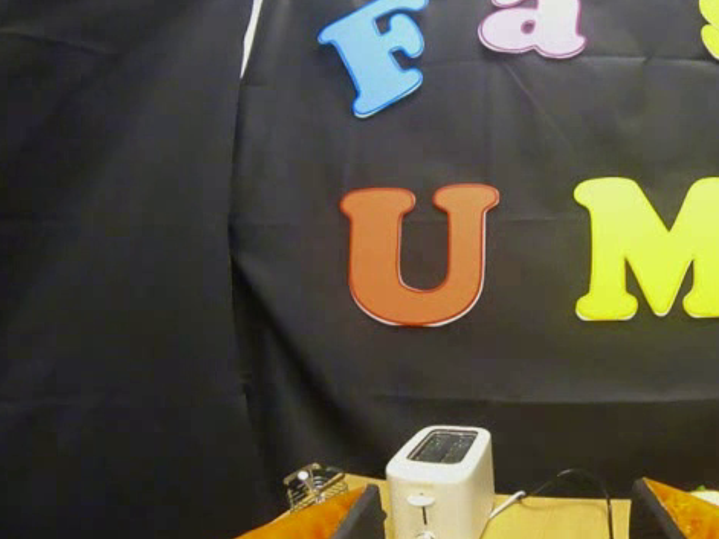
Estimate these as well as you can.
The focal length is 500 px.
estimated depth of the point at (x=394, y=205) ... 929 millimeters.
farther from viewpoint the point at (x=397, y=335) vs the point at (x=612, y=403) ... The point at (x=397, y=335).
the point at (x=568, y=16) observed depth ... 823 millimeters.
